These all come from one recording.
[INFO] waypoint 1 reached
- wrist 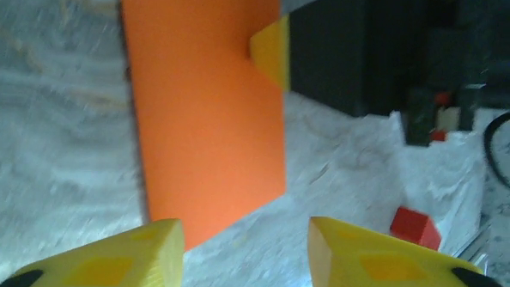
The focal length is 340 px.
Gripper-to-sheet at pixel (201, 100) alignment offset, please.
left 2.2 cm, up 0.1 cm
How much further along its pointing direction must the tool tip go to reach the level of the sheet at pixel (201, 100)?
8.9 cm
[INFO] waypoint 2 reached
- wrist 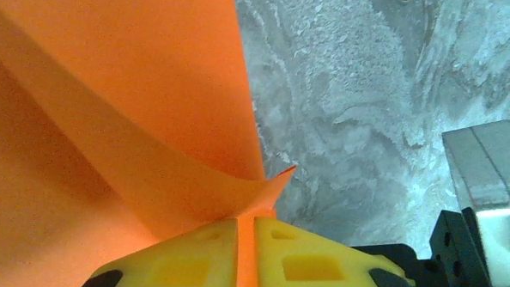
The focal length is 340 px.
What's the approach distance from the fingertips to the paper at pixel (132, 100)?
1.3 cm
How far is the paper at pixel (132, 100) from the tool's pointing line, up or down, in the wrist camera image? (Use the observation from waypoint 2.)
up 3.5 cm
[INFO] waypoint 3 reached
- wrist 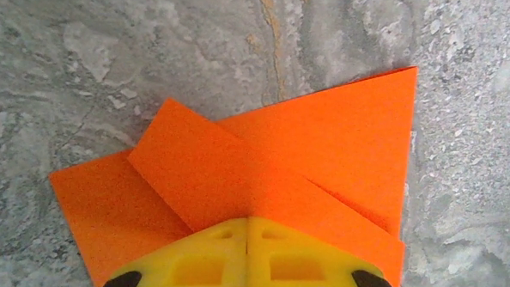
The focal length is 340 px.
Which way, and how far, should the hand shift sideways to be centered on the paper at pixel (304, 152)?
right 1.6 cm
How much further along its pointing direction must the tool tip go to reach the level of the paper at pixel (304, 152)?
1.0 cm
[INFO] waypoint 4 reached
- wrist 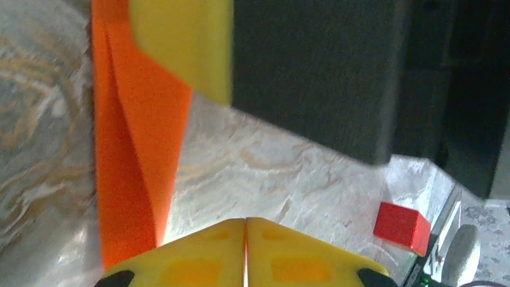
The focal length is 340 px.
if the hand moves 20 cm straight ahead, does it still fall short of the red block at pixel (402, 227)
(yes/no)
no
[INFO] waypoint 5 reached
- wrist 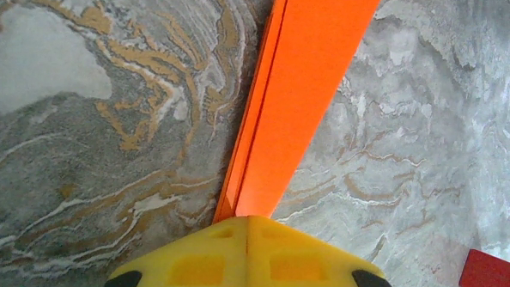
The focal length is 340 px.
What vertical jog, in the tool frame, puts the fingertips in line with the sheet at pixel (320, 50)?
up 4.3 cm
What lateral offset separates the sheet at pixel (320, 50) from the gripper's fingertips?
right 2.3 cm
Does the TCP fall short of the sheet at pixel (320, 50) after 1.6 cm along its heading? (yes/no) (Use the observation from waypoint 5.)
yes
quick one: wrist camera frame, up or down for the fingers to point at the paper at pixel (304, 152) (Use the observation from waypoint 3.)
up
